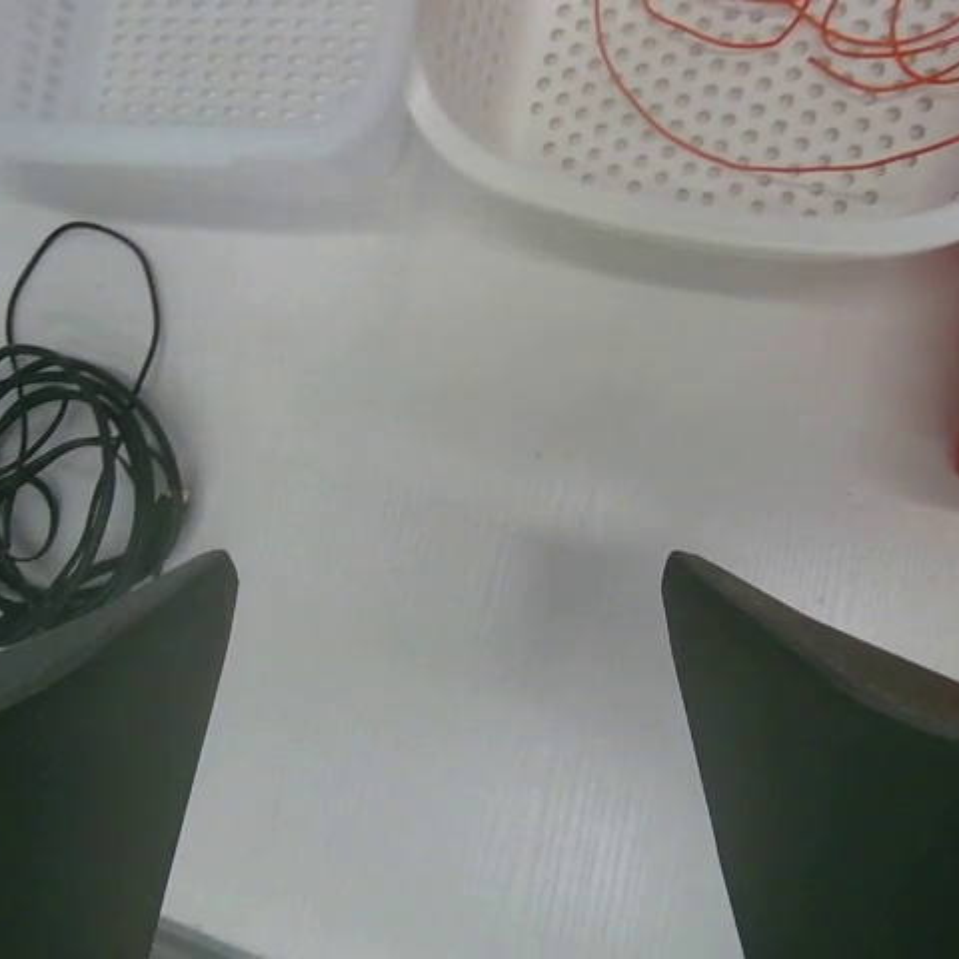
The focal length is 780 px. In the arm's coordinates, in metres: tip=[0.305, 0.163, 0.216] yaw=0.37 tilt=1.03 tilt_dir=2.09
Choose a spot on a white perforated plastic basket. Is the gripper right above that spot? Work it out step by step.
White perforated plastic basket: pixel (516, 100)
Spot straight below the gripper: (561, 584)
Gap right in the picture ≈ -0.014 m
Gap up in the picture ≈ 0.224 m
Picture right, in the arm's axes = (cos(yaw), sin(yaw)) = (cos(0.37), sin(0.37)) = (0.932, 0.362)
Picture up, in the arm's axes = (-sin(yaw), cos(yaw)) = (-0.362, 0.932)
Move = gap right * picture right + gap up * picture up = -0.014 * (0.932, 0.362) + 0.224 * (-0.362, 0.932) = (-0.094, 0.204) m
Goal = tip + move = (0.305, 0.163) + (-0.094, 0.204) = (0.211, 0.367) m
Length of the move = sqrt((-0.094)^2 + 0.204^2) = 0.225 m
Lined up (within 0.02 m)? 0.225 >= 0.02, so no
